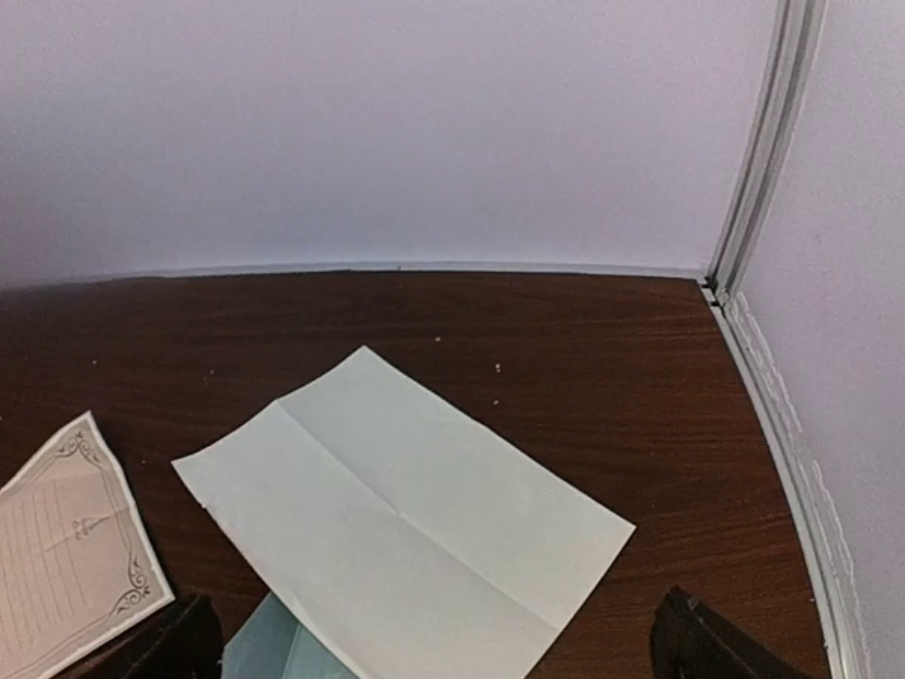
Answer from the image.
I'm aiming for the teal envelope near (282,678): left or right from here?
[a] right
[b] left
b
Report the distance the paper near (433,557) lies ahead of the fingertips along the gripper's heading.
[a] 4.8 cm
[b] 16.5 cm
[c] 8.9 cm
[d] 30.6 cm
b
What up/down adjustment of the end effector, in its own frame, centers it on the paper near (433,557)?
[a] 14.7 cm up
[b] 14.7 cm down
b
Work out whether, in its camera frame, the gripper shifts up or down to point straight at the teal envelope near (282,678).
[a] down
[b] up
a
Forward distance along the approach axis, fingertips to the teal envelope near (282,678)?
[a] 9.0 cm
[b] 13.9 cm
a
